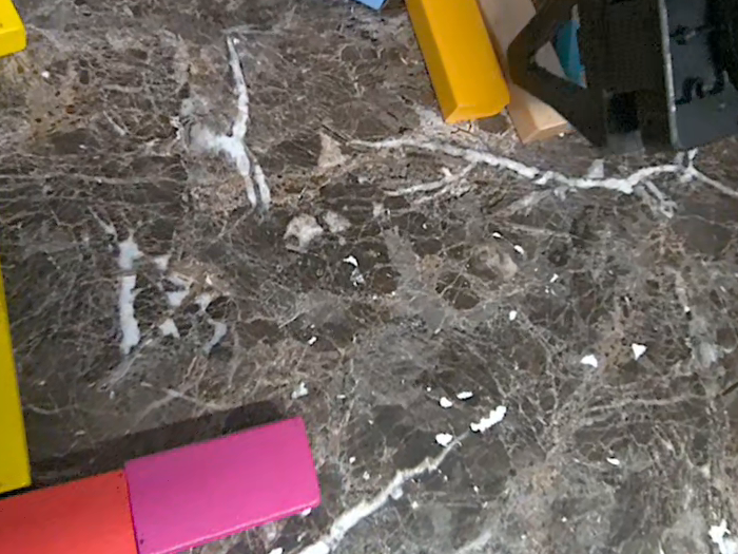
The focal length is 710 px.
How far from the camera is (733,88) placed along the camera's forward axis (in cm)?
22.8

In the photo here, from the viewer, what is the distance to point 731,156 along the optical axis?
387 millimetres

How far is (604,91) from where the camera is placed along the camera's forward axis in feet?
0.78

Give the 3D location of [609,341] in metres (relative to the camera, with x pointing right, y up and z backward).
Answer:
(0.108, -0.027, -0.322)

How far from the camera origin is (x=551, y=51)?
303mm

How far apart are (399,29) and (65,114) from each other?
15.3 cm

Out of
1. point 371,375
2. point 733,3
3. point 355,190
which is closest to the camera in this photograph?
point 733,3

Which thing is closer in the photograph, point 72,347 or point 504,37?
point 72,347

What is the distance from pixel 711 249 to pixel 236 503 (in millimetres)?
266

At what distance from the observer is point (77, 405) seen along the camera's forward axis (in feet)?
0.76

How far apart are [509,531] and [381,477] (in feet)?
0.18

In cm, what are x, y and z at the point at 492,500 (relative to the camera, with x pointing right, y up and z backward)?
(4.8, -8.1, -27.9)

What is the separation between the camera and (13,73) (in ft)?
0.84

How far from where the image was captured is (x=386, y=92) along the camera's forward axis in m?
0.32

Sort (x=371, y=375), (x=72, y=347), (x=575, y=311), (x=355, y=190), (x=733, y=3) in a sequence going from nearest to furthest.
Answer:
1. (x=733, y=3)
2. (x=72, y=347)
3. (x=371, y=375)
4. (x=355, y=190)
5. (x=575, y=311)

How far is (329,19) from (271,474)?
18.7cm

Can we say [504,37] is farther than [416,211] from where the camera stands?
Yes

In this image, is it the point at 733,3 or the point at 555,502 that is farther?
the point at 555,502

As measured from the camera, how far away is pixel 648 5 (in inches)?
8.40

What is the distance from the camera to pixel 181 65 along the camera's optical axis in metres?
0.28

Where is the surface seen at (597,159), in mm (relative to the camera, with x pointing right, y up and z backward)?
(112, 54, -350)

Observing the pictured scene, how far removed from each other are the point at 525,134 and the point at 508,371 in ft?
0.35

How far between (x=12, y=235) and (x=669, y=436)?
0.916 ft
